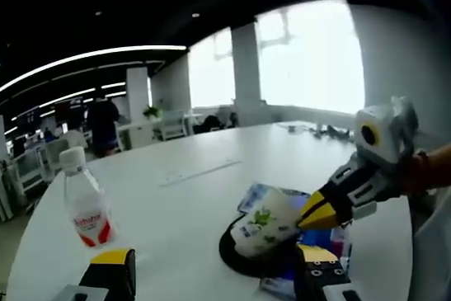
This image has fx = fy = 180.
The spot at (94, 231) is 9 centimeters above the work surface.
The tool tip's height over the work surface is 11 centimeters.
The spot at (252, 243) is 4 centimeters above the work surface.
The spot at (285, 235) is 6 centimeters above the work surface.
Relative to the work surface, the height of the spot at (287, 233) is 6 centimeters.
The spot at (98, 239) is 7 centimeters above the work surface.
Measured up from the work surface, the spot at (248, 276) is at 0 centimeters.
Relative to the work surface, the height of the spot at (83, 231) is 9 centimeters.
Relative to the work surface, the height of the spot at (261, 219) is 7 centimeters.
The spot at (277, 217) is 8 centimeters above the work surface.
